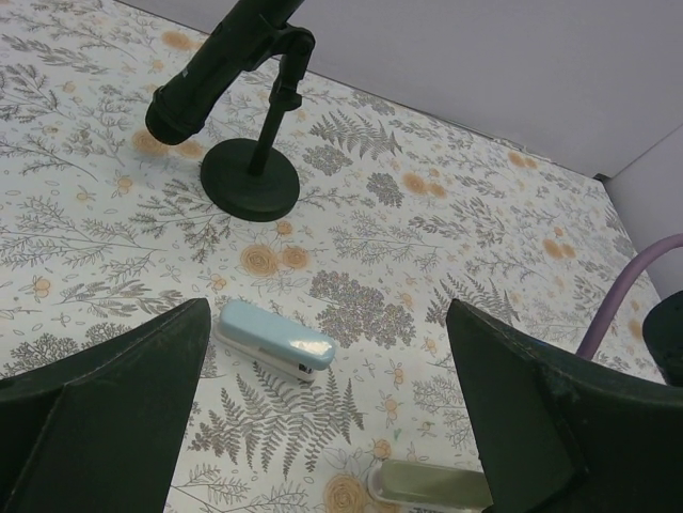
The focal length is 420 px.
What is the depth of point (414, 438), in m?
0.406
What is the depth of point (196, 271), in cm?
40.4
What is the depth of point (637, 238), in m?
0.845
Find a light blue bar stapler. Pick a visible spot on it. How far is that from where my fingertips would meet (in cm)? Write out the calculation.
Where the fingertips would meet: at (329, 311), depth ≈ 14.9 cm
Light blue bar stapler: at (288, 346), depth ≈ 35.3 cm
Ahead = object depth − fingertip depth = 35.3 − 14.9 = 20.4 cm
Right of the fingertips ≈ -3.6 cm
Down from the fingertips ≈ 5.5 cm
Distance = √(ahead² + right² + down²) = √(20.4² + (-3.6)² + 5.5²) = 21.4 cm
